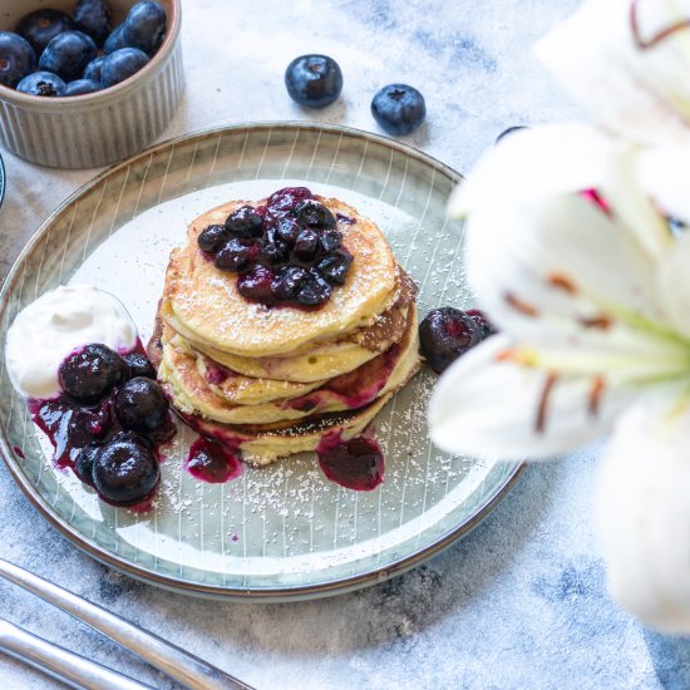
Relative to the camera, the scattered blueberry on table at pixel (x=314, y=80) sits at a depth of 0.536 metres.
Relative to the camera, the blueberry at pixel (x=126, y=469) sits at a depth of 0.437 metres.
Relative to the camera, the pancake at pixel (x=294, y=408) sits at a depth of 0.451 metres.
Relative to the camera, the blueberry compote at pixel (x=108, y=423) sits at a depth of 0.458 metres.
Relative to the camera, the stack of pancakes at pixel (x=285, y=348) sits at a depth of 0.435 metres.
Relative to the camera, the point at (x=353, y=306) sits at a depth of 0.440 metres.
